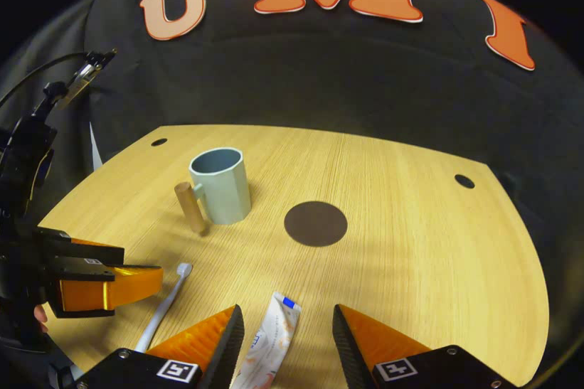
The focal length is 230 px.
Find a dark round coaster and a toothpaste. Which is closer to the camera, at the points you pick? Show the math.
Dark round coaster: at (314, 224), depth ≈ 31.2 cm
Toothpaste: at (264, 352), depth ≈ 17.7 cm
Compare the depths: 17.7 < 31.2
Closer: toothpaste
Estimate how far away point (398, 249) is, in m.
0.27
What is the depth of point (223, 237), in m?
0.30
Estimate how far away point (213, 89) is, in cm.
52.7
